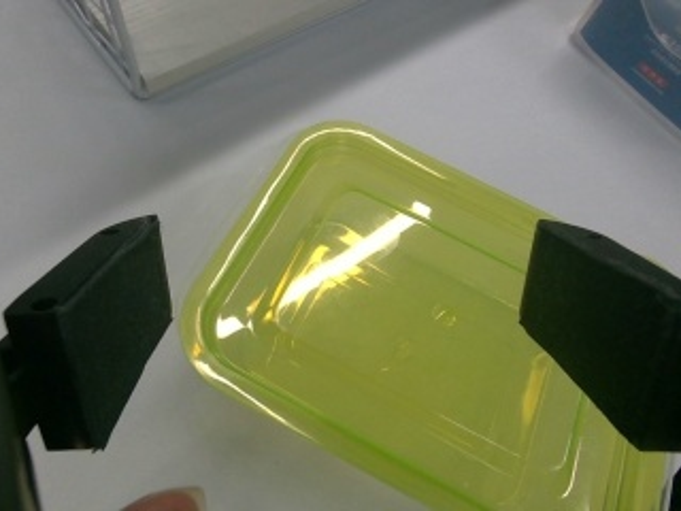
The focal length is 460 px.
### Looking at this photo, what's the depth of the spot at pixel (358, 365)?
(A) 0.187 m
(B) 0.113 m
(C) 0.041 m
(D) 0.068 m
A

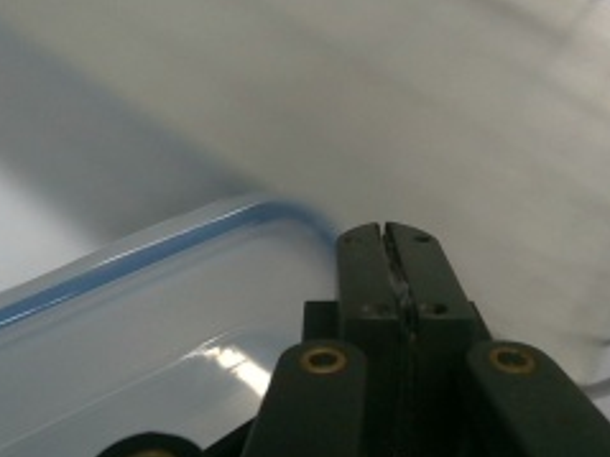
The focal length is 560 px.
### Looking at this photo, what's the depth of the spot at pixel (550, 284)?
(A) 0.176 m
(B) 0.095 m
A

